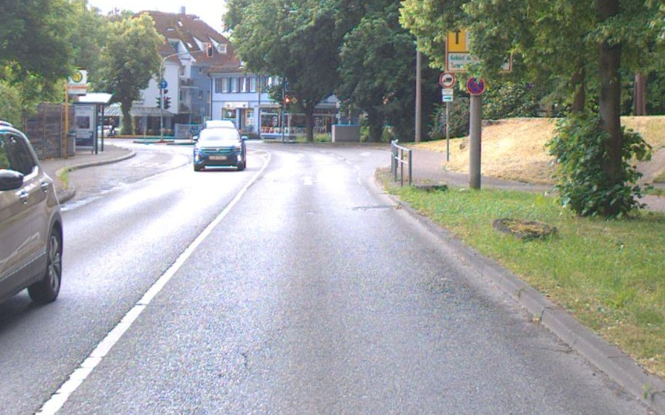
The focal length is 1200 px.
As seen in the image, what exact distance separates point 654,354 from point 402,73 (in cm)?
6857

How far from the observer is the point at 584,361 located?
787 cm

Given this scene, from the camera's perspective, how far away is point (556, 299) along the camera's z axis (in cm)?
1002

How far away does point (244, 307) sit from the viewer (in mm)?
10336

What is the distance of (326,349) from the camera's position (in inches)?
331

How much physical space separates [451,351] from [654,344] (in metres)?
1.41

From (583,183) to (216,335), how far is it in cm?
1124

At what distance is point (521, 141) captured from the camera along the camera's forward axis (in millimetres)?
46225

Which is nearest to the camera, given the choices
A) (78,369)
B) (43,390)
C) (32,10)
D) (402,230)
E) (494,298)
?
(43,390)

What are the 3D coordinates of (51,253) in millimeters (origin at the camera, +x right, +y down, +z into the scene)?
(-2390, 373, 10271)

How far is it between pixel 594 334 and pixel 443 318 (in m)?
1.65

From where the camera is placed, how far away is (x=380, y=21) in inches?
2930

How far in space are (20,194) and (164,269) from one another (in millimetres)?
3727

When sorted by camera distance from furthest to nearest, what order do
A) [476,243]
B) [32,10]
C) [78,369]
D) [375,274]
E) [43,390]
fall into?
[32,10] > [476,243] > [375,274] > [78,369] > [43,390]

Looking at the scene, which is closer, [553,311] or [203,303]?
[553,311]

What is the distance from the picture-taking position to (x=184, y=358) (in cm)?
811

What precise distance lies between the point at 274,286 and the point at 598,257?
3.36m

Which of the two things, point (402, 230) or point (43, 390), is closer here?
point (43, 390)

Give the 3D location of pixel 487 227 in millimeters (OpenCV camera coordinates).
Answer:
(2061, 249, 16025)

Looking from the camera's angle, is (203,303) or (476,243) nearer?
(203,303)

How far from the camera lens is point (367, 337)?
890 centimetres

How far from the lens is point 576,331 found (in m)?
8.65

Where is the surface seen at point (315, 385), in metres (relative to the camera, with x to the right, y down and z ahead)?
(-0.10, 0.99, 7.11)
